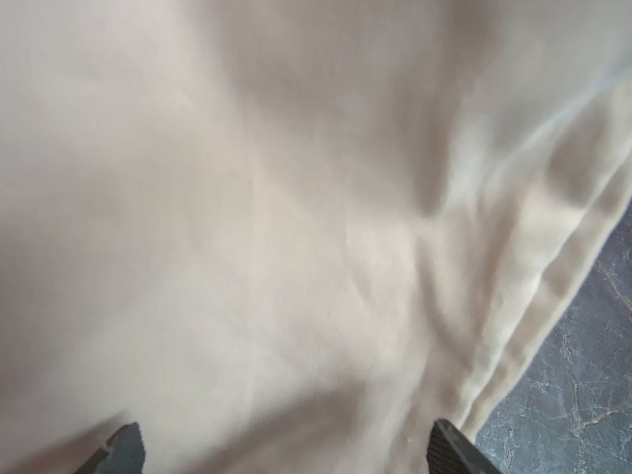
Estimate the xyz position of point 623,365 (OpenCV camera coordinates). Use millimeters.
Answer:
(290, 114, 362)

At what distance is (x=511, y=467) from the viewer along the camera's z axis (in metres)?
0.289

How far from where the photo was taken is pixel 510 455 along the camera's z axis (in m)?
0.294

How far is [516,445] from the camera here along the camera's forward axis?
0.981 ft

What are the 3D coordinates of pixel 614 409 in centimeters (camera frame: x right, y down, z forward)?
(26.0, 14.2, 33.3)

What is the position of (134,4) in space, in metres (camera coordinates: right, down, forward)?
(-0.042, -0.049, 0.077)

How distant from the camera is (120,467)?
3.09 inches

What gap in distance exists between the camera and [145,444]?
0.097 meters

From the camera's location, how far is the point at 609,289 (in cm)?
41.7

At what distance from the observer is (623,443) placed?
0.316m

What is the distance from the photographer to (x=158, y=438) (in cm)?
10.1

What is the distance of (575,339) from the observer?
0.371 m
